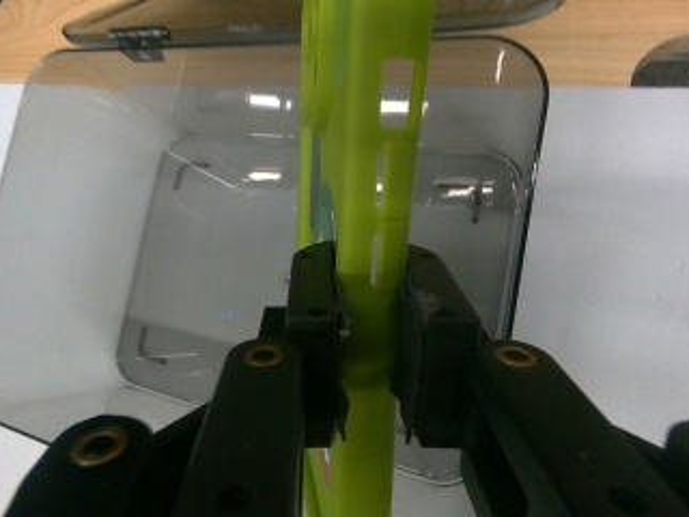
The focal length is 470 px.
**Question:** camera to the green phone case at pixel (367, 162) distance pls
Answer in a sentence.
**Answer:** It's roughly 3.3 inches from the lens.

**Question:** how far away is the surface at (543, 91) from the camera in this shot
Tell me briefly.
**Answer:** Somewhere near 5.6 inches.

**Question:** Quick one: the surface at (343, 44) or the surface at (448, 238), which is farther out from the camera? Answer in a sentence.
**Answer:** It's the surface at (448, 238).

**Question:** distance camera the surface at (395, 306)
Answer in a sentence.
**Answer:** The depth is 3.6 inches.

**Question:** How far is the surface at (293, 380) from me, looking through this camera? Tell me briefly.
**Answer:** Around 2.6 inches.

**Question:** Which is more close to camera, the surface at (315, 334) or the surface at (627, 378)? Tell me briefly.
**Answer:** The surface at (315, 334), I think.

